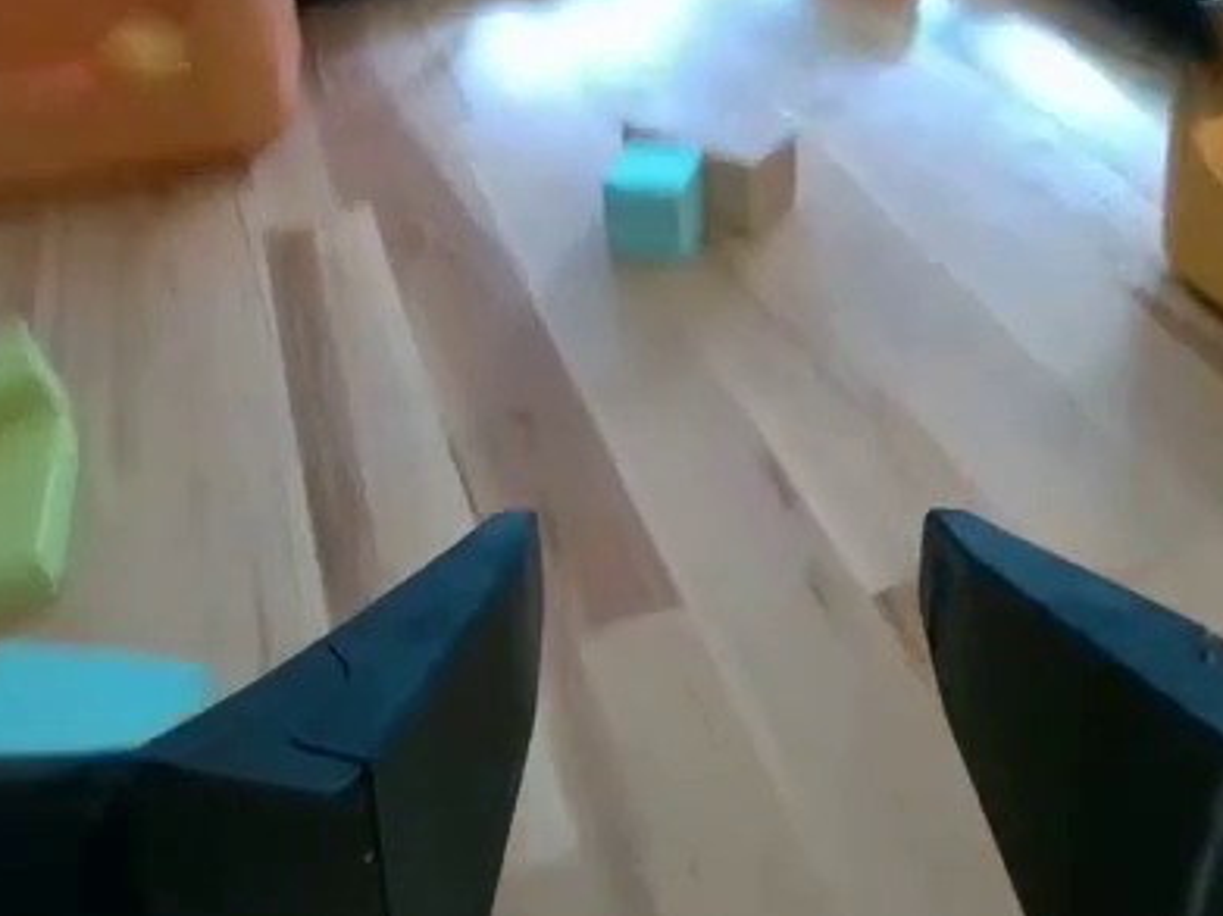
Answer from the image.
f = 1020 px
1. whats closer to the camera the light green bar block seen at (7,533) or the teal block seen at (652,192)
light green bar block
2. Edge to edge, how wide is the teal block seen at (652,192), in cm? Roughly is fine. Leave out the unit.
3
